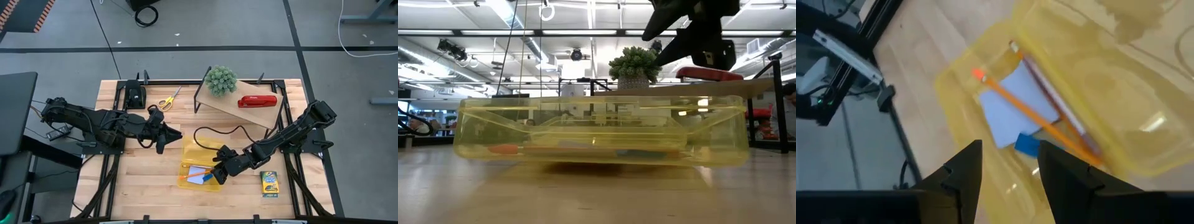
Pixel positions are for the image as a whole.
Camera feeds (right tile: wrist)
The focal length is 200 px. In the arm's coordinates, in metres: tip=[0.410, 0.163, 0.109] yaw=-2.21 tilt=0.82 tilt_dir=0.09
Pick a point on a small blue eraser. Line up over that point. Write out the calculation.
Small blue eraser: pixel (1027, 144)
Going straight down, the gripper lands at: (1073, 152)
Offset right in the picture ≈ -0.045 m
Offset up in the picture ≈ 0.009 m
Picture right, in the arm's axes = (cos(yaw), sin(yaw)) = (cos(-2.21), sin(-2.21)) = (-0.597, -0.803)
Picture up, in the arm's axes = (-sin(yaw), cos(yaw)) = (0.803, -0.597)
Move = offset right * picture right + offset up * picture up = -0.045 * (-0.597, -0.803) + 0.009 * (0.803, -0.597) = (0.034, 0.031) m
Goal = tip + move = (0.410, 0.163) + (0.034, 0.031) = (0.444, 0.194) m
Distance to move = sqrt(0.034^2 + 0.031^2) = 0.046 m
Lined up before the move (within 0.02 m)? 0.046 >= 0.02, so no
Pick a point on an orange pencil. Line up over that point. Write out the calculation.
Orange pencil: pixel (1045, 127)
Going straight down, the gripper lands at: (1073, 152)
Offset right in the picture ≈ -0.025 m
Offset up in the picture ≈ 0.027 m
Picture right, in the arm's axes = (cos(yaw), sin(yaw)) = (cos(-2.21), sin(-2.21)) = (-0.597, -0.803)
Picture up, in the arm's axes = (-sin(yaw), cos(yaw)) = (0.803, -0.597)
Move = offset right * picture right + offset up * picture up = -0.025 * (-0.597, -0.803) + 0.027 * (0.803, -0.597) = (0.037, 0.004) m
Goal = tip + move = (0.410, 0.163) + (0.037, 0.004) = (0.447, 0.167) m
Distance to move = sqrt(0.037^2 + 0.004^2) = 0.037 m
Lined up before the move (within 0.02 m)? 0.037 >= 0.02, so no
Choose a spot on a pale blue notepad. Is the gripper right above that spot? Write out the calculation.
Pale blue notepad: pixel (998, 121)
Going straight down, the gripper lands at: (1073, 152)
Offset right in the picture ≈ -0.088 m
Offset up in the picture ≈ 0.039 m
Picture right, in the arm's axes = (cos(yaw), sin(yaw)) = (cos(-2.21), sin(-2.21)) = (-0.597, -0.803)
Picture up, in the arm's axes = (-sin(yaw), cos(yaw)) = (0.803, -0.597)
Move = offset right * picture right + offset up * picture up = -0.088 * (-0.597, -0.803) + 0.039 * (0.803, -0.597) = (0.084, 0.047) m
Goal = tip + move = (0.410, 0.163) + (0.084, 0.047) = (0.494, 0.210) m
Distance to move = sqrt(0.084^2 + 0.047^2) = 0.096 m
Lined up (within 0.02 m)? 0.096 >= 0.02, so no
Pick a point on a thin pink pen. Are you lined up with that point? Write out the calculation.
Thin pink pen: pixel (1057, 106)
Going straight down, the gripper lands at: (1073, 152)
Offset right in the picture ≈ -0.012 m
Offset up in the picture ≈ 0.048 m
Picture right, in the arm's axes = (cos(yaw), sin(yaw)) = (cos(-2.21), sin(-2.21)) = (-0.597, -0.803)
Picture up, in the arm's axes = (-sin(yaw), cos(yaw)) = (0.803, -0.597)
Move = offset right * picture right + offset up * picture up = -0.012 * (-0.597, -0.803) + 0.048 * (0.803, -0.597) = (0.046, -0.019) m
Goal = tip + move = (0.410, 0.163) + (0.046, -0.019) = (0.456, 0.144) m
Distance to move = sqrt(0.046^2 + (-0.019)^2) = 0.050 m
Lined up (within 0.02 m)? 0.050 >= 0.02, so no
